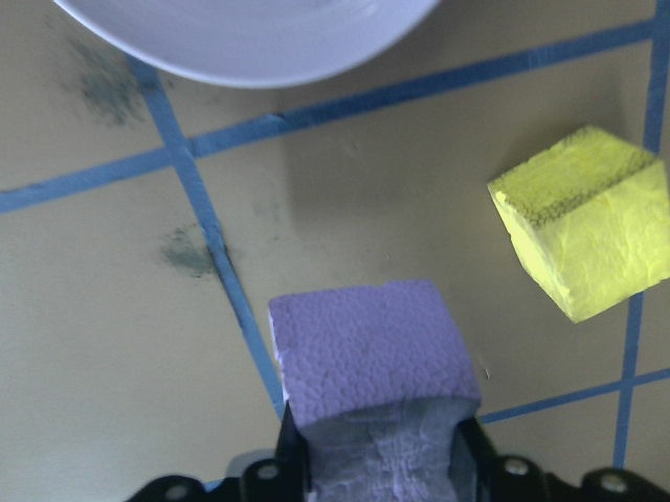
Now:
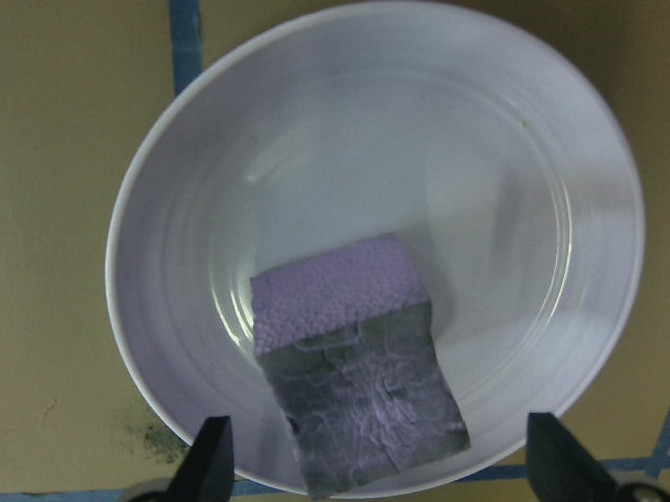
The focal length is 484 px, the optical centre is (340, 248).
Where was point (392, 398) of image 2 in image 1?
moved
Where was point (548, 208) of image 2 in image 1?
out of view
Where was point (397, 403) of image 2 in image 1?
moved
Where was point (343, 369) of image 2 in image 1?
moved
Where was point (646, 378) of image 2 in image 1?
out of view
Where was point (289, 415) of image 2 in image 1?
moved
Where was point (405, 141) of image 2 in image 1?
out of view
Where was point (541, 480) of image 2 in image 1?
on the gripper
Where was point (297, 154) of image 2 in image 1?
out of view
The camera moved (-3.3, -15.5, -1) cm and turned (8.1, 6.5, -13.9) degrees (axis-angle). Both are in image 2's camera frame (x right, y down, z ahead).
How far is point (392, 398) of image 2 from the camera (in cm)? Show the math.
Same point in image 1: it moved, so can't triangulate
Estimated depth ≈ 15.3 cm
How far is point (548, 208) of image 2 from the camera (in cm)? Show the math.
Same point in image 1: out of view, so can't triangulate
Estimated depth ≈ 19.7 cm
